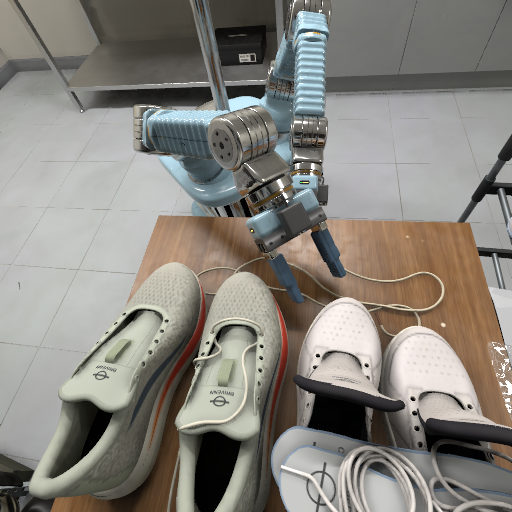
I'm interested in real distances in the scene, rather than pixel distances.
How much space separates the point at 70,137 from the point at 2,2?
1.30 m

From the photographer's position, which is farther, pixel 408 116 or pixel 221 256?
pixel 408 116

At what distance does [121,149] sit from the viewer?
2.13m

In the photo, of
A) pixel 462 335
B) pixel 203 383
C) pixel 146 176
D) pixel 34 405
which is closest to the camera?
pixel 203 383

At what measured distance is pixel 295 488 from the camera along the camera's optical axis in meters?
0.29

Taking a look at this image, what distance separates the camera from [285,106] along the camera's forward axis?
111.1 centimetres

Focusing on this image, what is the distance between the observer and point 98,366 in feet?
1.15

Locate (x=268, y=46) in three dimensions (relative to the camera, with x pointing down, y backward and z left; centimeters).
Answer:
(-146.8, -224.6, -8.8)

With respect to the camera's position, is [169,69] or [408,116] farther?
[169,69]

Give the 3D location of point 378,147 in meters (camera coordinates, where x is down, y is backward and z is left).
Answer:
(-0.630, -1.860, -0.711)

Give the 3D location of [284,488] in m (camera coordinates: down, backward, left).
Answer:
(0.210, -0.289, -0.026)

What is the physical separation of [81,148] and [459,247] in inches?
93.78

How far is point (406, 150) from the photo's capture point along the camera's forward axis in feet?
5.97

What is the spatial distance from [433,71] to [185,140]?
2.08 meters

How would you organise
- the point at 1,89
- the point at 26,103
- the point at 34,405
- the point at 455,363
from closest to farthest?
the point at 455,363, the point at 34,405, the point at 26,103, the point at 1,89

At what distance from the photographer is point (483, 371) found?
405mm

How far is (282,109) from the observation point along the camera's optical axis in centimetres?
111.3

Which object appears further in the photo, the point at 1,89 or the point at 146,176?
the point at 1,89

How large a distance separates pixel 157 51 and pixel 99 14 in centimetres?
56.0

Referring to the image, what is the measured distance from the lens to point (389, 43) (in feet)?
6.01

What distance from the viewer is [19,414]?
128.0 cm

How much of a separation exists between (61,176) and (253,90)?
1.44 m

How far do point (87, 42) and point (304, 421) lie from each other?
10.980 ft
